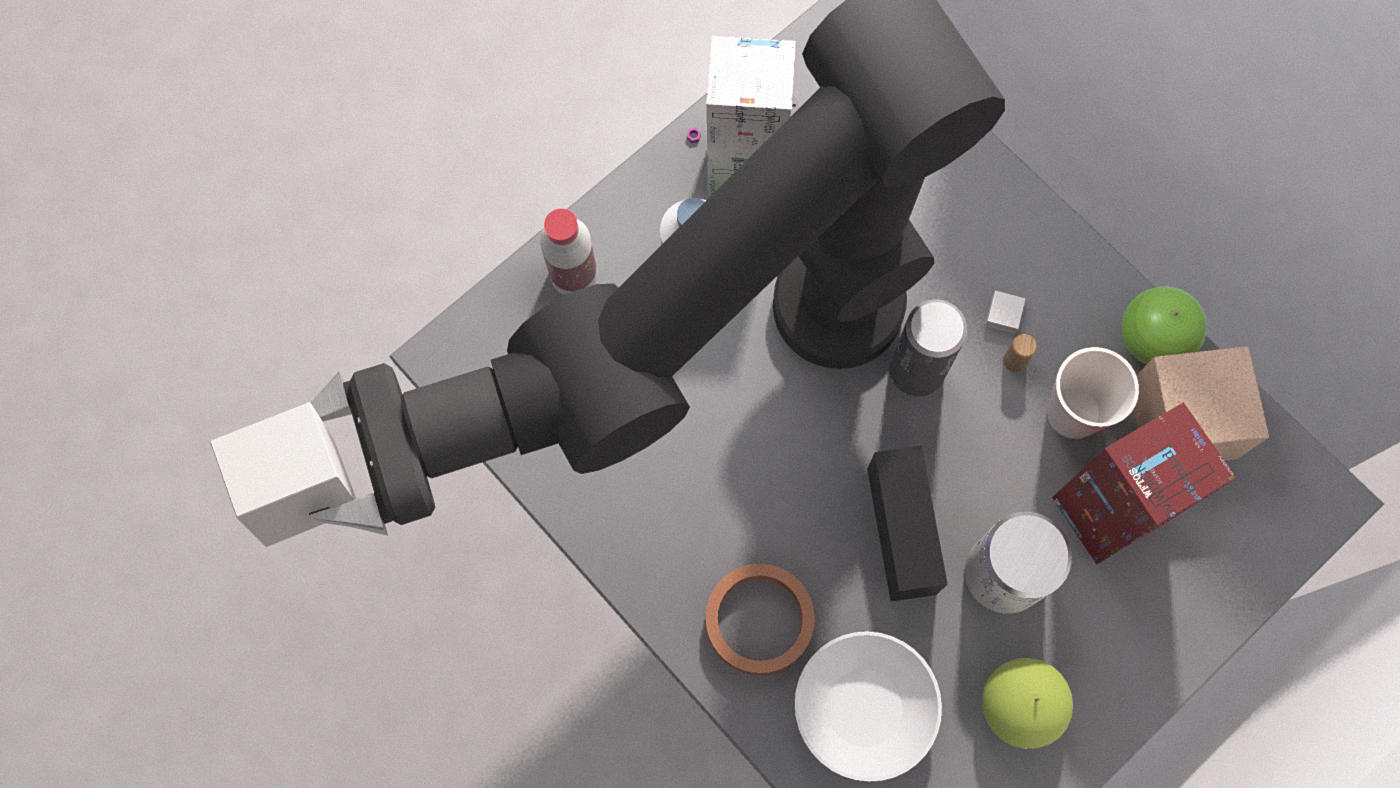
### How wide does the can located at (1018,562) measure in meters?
approximately 0.07m

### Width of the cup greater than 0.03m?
yep

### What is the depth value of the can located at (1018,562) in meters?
approximately 1.24m

